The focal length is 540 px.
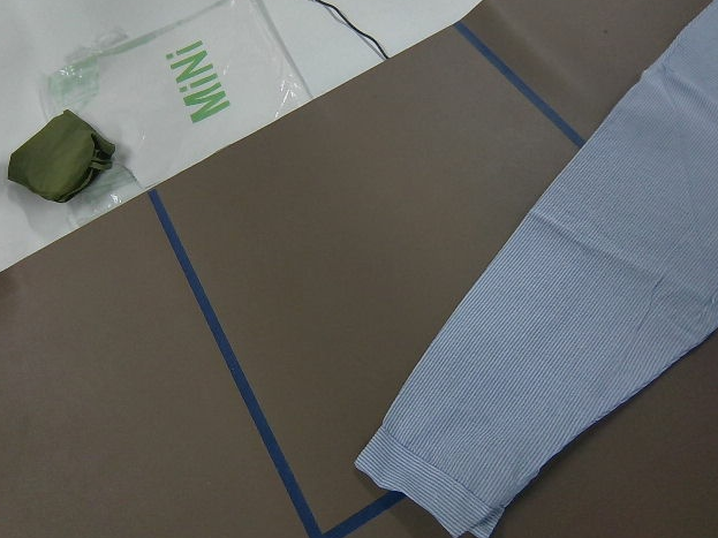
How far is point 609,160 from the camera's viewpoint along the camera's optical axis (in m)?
0.521

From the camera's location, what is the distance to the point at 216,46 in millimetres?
810

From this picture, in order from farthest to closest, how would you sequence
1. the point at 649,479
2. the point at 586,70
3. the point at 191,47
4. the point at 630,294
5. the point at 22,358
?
the point at 191,47
the point at 586,70
the point at 22,358
the point at 630,294
the point at 649,479

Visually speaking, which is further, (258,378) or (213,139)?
(213,139)

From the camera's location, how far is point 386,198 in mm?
540

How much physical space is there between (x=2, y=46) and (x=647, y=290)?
1.008 metres

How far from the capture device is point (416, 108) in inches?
22.96

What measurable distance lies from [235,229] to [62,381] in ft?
0.712

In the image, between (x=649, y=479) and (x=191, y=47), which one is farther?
(x=191, y=47)

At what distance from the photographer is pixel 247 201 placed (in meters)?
0.562

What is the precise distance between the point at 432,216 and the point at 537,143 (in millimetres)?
133

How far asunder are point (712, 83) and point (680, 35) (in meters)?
0.071

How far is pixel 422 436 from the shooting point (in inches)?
17.17

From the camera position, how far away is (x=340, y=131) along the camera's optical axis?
1.914 feet

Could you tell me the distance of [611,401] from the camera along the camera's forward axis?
428mm

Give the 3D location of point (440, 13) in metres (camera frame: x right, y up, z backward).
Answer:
(0.120, 0.375, -0.786)

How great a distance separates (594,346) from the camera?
1.472 feet

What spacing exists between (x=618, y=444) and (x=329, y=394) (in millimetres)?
235

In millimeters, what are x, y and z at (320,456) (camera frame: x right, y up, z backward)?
(-31, -156, -444)

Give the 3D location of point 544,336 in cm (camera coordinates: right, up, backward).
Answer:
(15.8, -5.8, -45.8)

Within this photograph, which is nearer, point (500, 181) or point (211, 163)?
point (500, 181)

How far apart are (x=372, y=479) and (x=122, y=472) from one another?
0.217m

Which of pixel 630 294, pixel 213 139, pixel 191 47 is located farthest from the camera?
pixel 191 47
